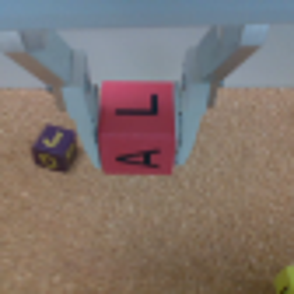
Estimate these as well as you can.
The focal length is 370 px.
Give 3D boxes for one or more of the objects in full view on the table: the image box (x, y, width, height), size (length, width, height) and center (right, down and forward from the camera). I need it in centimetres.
- purple letter cube: [32, 126, 45, 46], [3.9, 3.8, 3.5], [-9.8, 0.4, 40.3] cm

